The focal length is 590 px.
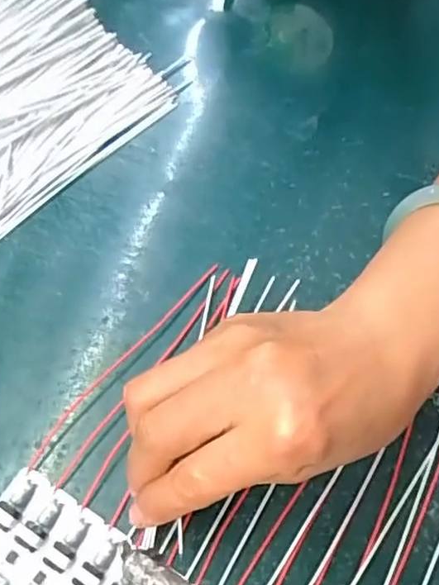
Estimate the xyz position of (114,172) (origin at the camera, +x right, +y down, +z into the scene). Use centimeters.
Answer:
(-6.0, -6.6, 34.1)

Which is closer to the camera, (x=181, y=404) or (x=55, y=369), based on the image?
(x=181, y=404)

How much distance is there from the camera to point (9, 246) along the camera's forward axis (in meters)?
0.311

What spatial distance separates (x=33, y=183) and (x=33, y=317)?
0.080 m

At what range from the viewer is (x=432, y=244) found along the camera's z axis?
265 millimetres

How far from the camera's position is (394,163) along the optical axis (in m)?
0.367

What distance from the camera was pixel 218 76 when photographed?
1.257ft

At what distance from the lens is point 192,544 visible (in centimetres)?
25.2

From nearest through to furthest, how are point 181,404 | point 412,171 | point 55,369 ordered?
point 181,404 → point 55,369 → point 412,171

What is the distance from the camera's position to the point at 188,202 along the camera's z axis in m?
0.338

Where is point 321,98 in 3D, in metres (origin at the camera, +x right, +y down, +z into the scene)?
(0.062, -0.118, 0.389)

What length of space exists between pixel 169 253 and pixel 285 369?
133 mm

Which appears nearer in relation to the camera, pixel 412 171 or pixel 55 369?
pixel 55 369

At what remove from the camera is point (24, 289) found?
0.302m

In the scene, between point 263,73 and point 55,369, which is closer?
point 55,369

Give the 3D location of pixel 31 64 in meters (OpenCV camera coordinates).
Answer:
(-0.105, -0.124, 0.336)

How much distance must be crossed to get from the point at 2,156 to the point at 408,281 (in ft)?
0.713

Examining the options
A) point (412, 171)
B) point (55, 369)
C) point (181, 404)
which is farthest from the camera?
point (412, 171)

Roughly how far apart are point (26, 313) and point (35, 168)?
8.6cm

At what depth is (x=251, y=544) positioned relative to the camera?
0.834 ft

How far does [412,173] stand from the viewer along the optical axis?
14.36 inches

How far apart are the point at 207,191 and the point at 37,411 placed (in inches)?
6.09

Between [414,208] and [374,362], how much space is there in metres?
0.097
